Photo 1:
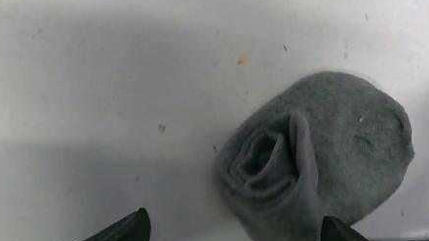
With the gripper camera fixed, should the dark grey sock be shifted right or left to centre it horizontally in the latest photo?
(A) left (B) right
A
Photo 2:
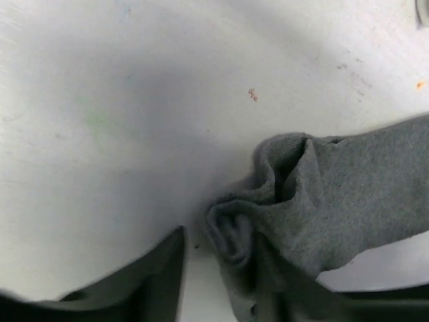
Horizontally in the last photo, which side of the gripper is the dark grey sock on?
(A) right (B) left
A
